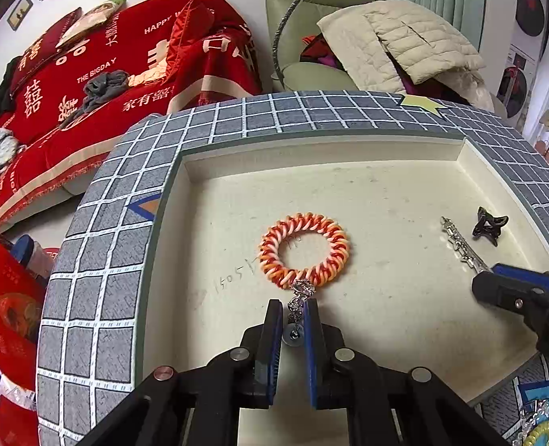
checking depth order, the green armchair at (x=291, y=41) or the cream tray at (x=330, y=149) nearer the camera? Use a full sentence.

In the comparison between the green armchair at (x=291, y=41) and the cream tray at (x=330, y=149), the closer to the camera is the cream tray.

distance camera the surface at (x=254, y=48)
Answer in cm. Use a full sentence.

In camera coordinates, the surface at (x=254, y=48) has a depth of 123.2 centimetres.

I want to know how far the silver star hair clip at (x=460, y=246) is from the camera. Answer in cm. Use a full sentence.

From the viewpoint of this photo, the silver star hair clip at (x=460, y=246) is 14.2 centimetres away.

What's the distance from my viewpoint to the surface at (x=239, y=156) in cm? Use a full sentence.

In this image, the depth of the surface at (x=239, y=156) is roughly 20.3 centimetres.

How far into the scene is the surface at (x=194, y=83), counting from the camera in cm? Use a full sentence.

Relative to the camera, the surface at (x=194, y=83) sits at a depth of 69.7 centimetres.

Tell me the distance from the viewpoint to the surface at (x=448, y=295). Answer in cm. Use a full sentence.

From the viewpoint of this photo, the surface at (x=448, y=295) is 12.3 centimetres away.

In this image, is the surface at (x=260, y=152) over 9 centimetres away from the camera?

yes

Need depth of the surface at (x=467, y=127) from the camera. Answer in cm. Use a full sentence.

Relative to the camera, the surface at (x=467, y=127) sits at a depth of 28.9 centimetres.

